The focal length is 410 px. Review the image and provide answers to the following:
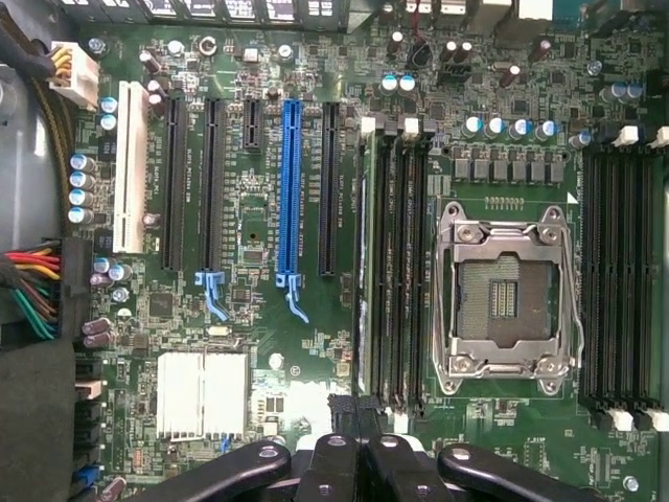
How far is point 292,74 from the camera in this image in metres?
0.222

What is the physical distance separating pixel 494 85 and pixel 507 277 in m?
0.106

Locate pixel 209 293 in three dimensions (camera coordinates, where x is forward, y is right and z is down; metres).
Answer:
(0.205, -0.062, 0.019)

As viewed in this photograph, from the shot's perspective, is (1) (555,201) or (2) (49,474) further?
(1) (555,201)

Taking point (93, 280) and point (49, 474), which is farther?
point (93, 280)

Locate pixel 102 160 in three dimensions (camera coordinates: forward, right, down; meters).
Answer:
(0.215, -0.121, -0.050)

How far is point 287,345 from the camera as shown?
0.219 meters

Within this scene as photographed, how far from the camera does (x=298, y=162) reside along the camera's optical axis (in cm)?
21.2

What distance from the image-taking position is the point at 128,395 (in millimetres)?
216

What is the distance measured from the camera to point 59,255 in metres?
0.195

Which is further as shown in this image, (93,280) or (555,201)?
(555,201)

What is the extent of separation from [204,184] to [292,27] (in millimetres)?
98

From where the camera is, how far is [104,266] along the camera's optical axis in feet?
0.686

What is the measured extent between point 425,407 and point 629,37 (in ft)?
0.776

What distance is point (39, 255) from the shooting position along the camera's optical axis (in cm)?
18.5

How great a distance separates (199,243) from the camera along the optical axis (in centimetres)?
21.8

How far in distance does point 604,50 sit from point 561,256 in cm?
12.0

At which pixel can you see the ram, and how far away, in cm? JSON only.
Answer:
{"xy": [366, 272], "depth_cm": 20.6}
